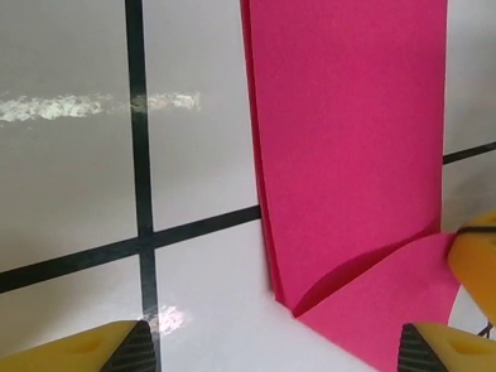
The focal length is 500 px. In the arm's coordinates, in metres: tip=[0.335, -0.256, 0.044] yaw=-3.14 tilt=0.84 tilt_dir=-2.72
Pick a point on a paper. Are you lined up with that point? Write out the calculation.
Paper: pixel (345, 24)
Spot straight below the gripper: (170, 292)
Gap right in the image ~ 0.060 m
Gap up in the image ~ 0.066 m
Image right, in the arm's axes = (cos(yaw), sin(yaw)) = (cos(-3.14), sin(-3.14)) = (-1.000, -0.002)
Image up, in the arm's axes = (-sin(yaw), cos(yaw)) = (0.002, -1.000)
Move = gap right * image right + gap up * image up = 0.060 * (-1.000, -0.002) + 0.066 * (0.002, -1.000) = (-0.060, -0.066) m
Goal = tip + move = (0.335, -0.256) + (-0.060, -0.066) = (0.275, -0.322) m
Distance to move = sqrt((-0.060)**2 + (-0.066)**2) = 0.089 m
Lined up (within 0.02 m)? 0.089 >= 0.02, so no
